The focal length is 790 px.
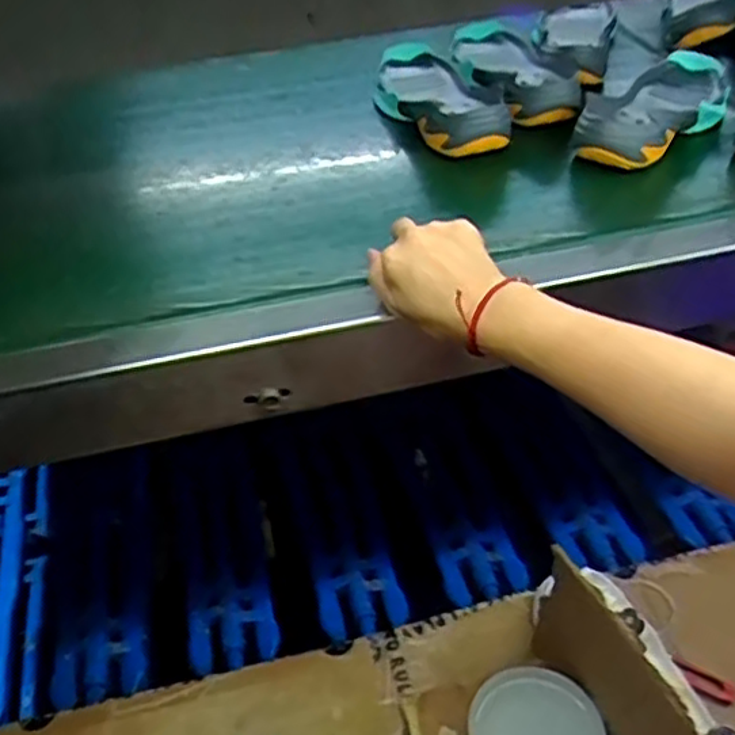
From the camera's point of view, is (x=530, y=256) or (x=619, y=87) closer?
(x=530, y=256)

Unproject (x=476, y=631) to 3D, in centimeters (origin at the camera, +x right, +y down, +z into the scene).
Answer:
(10.9, 26.2, 78.4)

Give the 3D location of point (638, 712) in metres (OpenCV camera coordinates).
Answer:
(0.206, 0.263, 0.601)

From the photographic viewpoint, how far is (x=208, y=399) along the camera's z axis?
576 mm

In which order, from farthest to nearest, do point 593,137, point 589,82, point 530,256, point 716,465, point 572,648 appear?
point 589,82
point 593,137
point 572,648
point 530,256
point 716,465

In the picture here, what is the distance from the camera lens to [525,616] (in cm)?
79.4

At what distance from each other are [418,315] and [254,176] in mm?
304

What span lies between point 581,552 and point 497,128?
50.4 centimetres

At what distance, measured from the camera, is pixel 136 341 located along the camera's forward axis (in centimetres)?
57.3

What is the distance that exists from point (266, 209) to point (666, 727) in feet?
1.733

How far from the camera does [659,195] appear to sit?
70.9 cm

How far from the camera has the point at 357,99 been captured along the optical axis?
0.899 metres

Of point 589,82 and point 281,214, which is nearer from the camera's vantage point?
point 281,214

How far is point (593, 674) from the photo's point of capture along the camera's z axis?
659mm

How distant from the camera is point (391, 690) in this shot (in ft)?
2.459

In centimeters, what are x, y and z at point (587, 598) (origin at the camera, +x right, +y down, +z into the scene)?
(17.7, 18.6, 63.3)

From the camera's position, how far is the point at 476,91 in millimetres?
846

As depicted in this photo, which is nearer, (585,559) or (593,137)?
(593,137)

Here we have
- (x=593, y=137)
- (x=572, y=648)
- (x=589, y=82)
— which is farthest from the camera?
(x=589, y=82)

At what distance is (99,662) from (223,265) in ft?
1.493

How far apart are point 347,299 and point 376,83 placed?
1.401 feet

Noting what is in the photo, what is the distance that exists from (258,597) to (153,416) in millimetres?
380

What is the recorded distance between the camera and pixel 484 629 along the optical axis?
0.786 m
